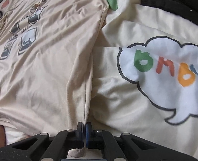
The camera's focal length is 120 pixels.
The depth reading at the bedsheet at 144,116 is 16.0 centimeters.
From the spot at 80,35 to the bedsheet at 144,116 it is 18.2 centimeters.
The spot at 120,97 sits 17.6 centimeters from the camera.
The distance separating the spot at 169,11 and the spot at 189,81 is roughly 14.2 centimeters.
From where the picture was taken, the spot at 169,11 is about 18.6 centimeters away.
